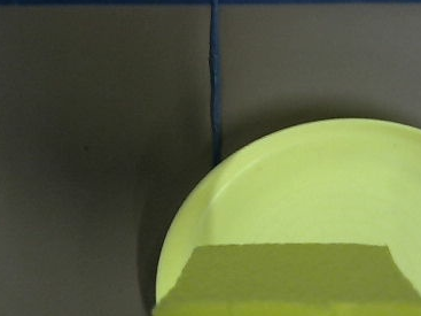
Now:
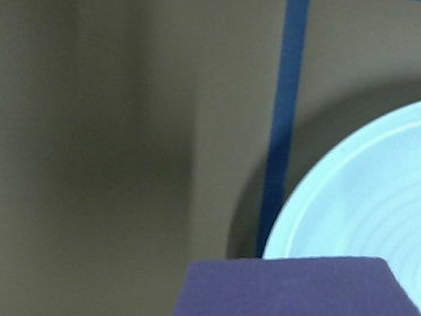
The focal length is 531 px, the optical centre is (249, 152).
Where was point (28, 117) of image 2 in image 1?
out of view
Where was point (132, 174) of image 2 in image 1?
out of view
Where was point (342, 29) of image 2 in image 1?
out of view
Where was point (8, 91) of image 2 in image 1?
out of view
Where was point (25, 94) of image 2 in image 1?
out of view
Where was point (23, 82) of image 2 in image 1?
out of view
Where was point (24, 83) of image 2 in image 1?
out of view
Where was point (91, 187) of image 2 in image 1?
out of view
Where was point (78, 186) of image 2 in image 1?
out of view
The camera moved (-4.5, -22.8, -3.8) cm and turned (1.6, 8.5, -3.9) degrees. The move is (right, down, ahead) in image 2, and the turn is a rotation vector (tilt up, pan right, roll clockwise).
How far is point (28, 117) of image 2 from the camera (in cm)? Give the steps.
Same point in image 1: out of view, so can't triangulate
Depth by eye ~ 23.6 cm
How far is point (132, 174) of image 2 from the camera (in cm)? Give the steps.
Same point in image 1: out of view, so can't triangulate
Depth by eye ~ 24.4 cm
